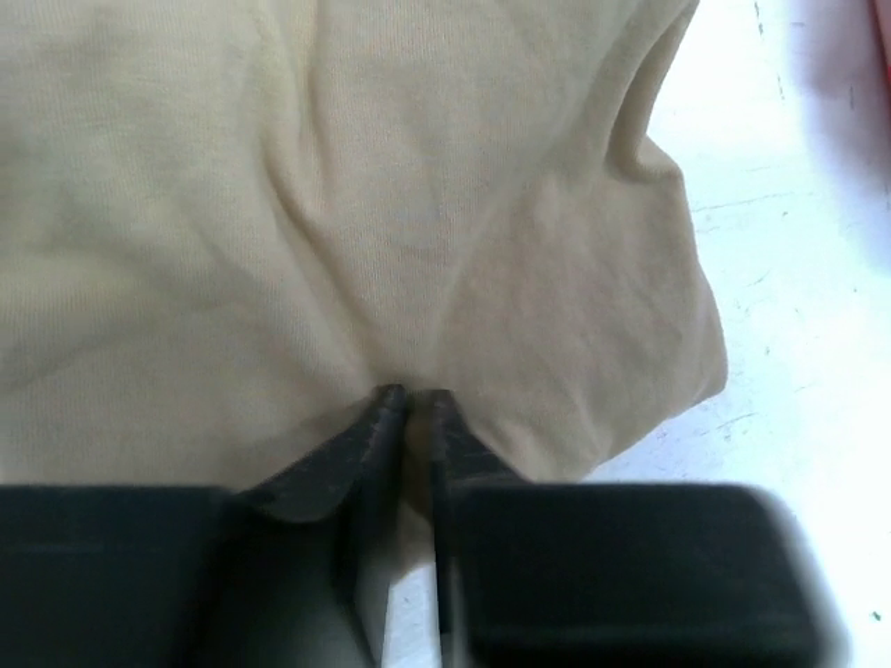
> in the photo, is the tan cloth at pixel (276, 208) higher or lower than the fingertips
Higher
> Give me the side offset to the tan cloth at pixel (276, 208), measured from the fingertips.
Left: 1.2 inches
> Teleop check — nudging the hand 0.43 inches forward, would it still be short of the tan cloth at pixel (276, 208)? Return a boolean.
True
